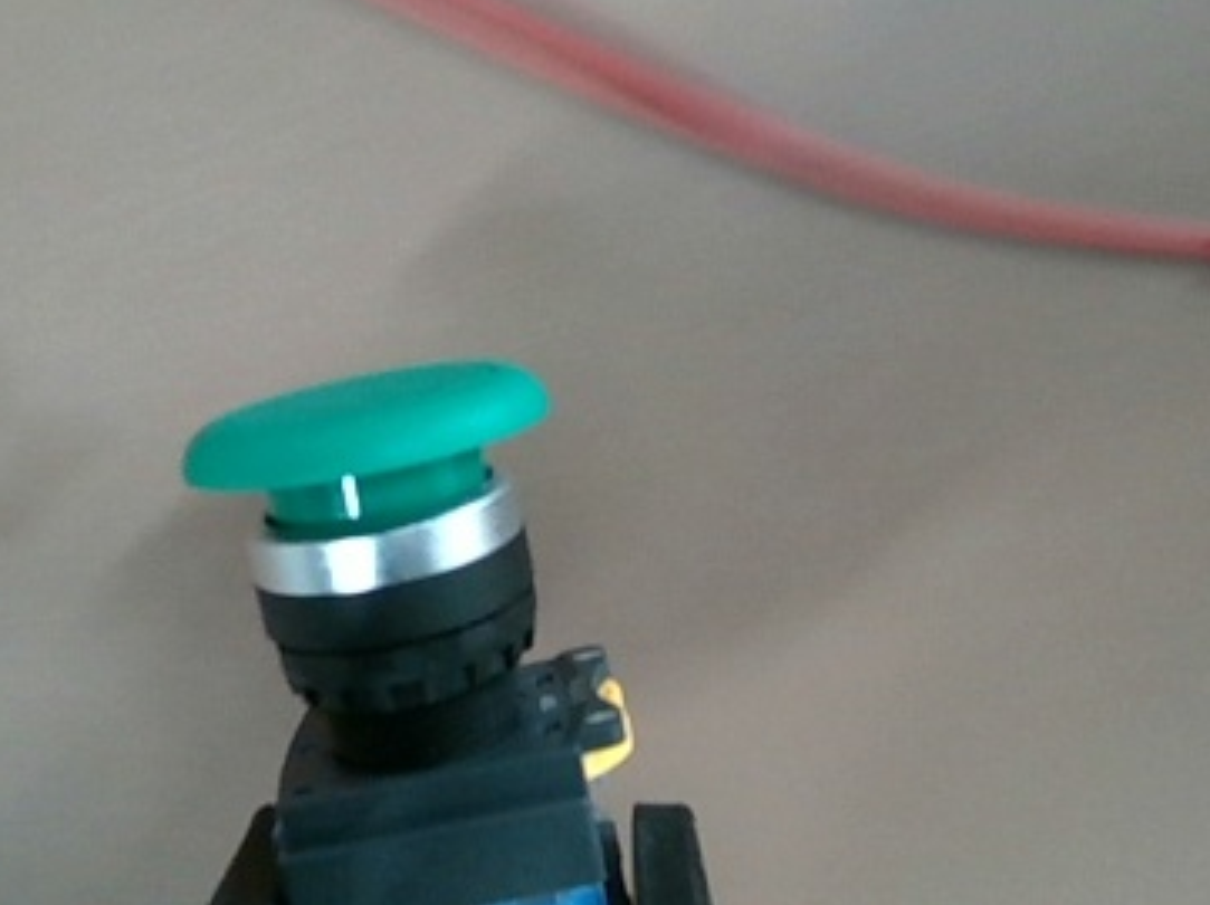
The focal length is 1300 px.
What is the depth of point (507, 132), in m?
0.19
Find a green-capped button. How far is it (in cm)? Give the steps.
Position in the image: (370, 454)
Opposite edges: (202, 487), (537, 420)
Apparent size = sqrt((537 - 202)^2 + (487 - 420)^2) = 342 px
Actual size ≈ 3.5 cm
Distance from the camera = focal length * actual size / apparent size = 1300 * 3.5 / 342 = 13.3 cm
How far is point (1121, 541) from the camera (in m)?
0.22
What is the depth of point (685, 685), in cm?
20.9
